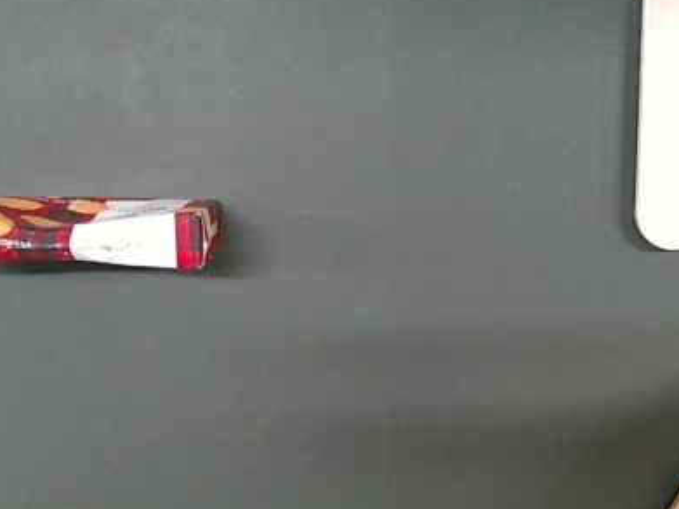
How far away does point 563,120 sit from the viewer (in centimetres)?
58.7

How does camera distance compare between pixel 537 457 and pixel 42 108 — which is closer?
pixel 42 108

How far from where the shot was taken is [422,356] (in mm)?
608

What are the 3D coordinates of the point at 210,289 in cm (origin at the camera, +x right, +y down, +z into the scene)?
(-11.3, 3.1, 58.8)

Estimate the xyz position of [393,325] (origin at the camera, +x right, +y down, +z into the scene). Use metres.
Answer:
(0.047, 0.064, 0.602)

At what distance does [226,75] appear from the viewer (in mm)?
566

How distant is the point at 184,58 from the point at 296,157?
0.121 m

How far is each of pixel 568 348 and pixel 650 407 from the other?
9.9 cm

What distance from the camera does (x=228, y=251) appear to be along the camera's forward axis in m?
0.585

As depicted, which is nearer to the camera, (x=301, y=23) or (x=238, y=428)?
(x=301, y=23)

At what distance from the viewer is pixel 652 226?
0.601 meters

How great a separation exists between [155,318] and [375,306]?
196 mm

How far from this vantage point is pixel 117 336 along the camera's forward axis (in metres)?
0.588

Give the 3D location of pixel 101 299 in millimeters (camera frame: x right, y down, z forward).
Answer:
(-210, 40, 583)

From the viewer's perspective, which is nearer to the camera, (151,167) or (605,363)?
(151,167)

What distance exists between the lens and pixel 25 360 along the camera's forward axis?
1.922 ft

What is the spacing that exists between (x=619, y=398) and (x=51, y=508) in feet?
1.779

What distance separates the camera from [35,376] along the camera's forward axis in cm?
58.8

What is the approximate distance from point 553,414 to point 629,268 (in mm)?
148

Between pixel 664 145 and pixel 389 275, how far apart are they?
0.255 meters

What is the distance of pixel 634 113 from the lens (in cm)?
59.0
